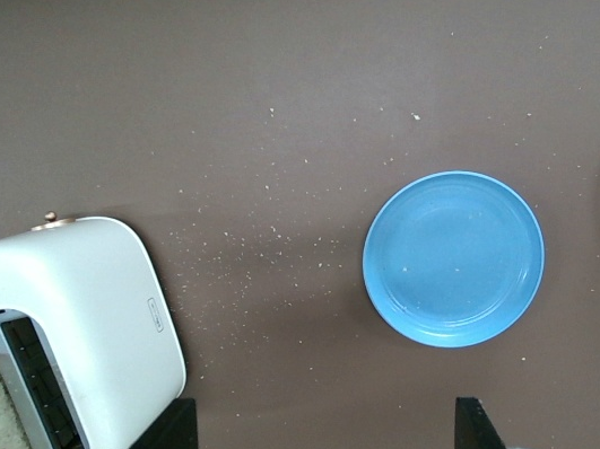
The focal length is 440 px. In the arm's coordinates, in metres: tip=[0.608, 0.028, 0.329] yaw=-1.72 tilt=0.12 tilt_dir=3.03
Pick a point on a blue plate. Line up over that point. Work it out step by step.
Blue plate: pixel (455, 247)
Going straight down, the gripper lands at: (344, 235)
Gap right in the image ~ 0.126 m
Gap up in the image ~ -0.014 m
Image right, in the arm's axes = (cos(yaw), sin(yaw)) = (cos(-1.72), sin(-1.72)) = (-0.149, -0.989)
Image up, in the arm's axes = (-sin(yaw), cos(yaw)) = (0.989, -0.149)
Move = gap right * image right + gap up * image up = 0.126 * (-0.149, -0.989) + (-0.014) * (0.989, -0.149) = (-0.033, -0.123) m
Goal = tip + move = (0.608, 0.028) + (-0.033, -0.123) = (0.575, -0.095) m
Distance to move = sqrt((-0.033)**2 + (-0.123)**2) = 0.127 m
Lined up already (within 0.02 m)? 0.127 >= 0.02, so no
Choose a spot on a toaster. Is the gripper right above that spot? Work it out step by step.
Toaster: pixel (86, 349)
Going straight down, the gripper lands at: (344, 235)
Gap right in the image ~ -0.206 m
Gap up in the image ~ -0.059 m
Image right, in the arm's axes = (cos(yaw), sin(yaw)) = (cos(-1.72), sin(-1.72)) = (-0.149, -0.989)
Image up, in the arm's axes = (-sin(yaw), cos(yaw)) = (0.989, -0.149)
Move = gap right * image right + gap up * image up = -0.206 * (-0.149, -0.989) + (-0.059) * (0.989, -0.149) = (-0.028, 0.213) m
Goal = tip + move = (0.608, 0.028) + (-0.028, 0.213) = (0.580, 0.241) m
Distance to move = sqrt((-0.028)**2 + 0.213**2) = 0.215 m
Lined up (within 0.02 m)? 0.215 >= 0.02, so no
